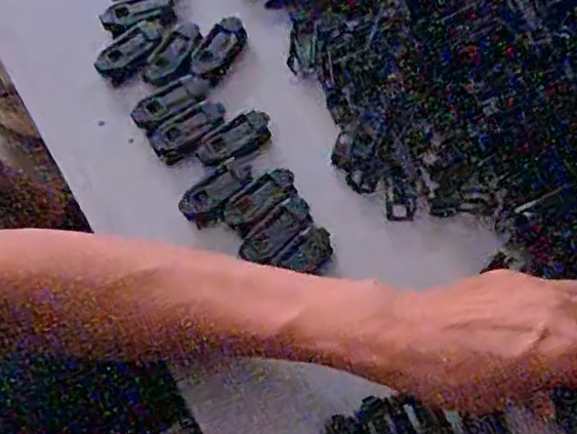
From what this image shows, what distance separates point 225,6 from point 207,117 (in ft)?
0.285

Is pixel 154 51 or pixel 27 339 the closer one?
pixel 27 339

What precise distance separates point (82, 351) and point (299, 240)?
0.137 meters

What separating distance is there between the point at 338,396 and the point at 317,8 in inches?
10.20

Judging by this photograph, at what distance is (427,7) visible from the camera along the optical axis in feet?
1.342

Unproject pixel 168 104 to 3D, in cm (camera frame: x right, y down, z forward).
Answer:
(-7.7, -7.2, 41.6)

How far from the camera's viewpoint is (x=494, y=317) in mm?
287

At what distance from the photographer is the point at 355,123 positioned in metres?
0.406

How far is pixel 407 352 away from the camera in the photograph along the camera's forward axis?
0.288 metres

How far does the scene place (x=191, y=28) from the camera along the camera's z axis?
437mm

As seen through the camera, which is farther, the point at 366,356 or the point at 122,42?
the point at 122,42

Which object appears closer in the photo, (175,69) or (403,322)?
(403,322)

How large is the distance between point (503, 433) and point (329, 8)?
293 mm

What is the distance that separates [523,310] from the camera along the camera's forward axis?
287mm

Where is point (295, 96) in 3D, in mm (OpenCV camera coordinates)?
(5, -79, 417)

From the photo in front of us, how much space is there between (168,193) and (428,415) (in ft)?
0.675

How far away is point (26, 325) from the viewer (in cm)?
29.3

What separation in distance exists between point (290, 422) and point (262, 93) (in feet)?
0.679

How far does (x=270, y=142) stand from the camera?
1.327ft

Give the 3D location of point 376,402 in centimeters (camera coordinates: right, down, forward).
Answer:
(4.9, 10.3, 34.0)

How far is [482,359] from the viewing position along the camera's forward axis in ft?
0.918
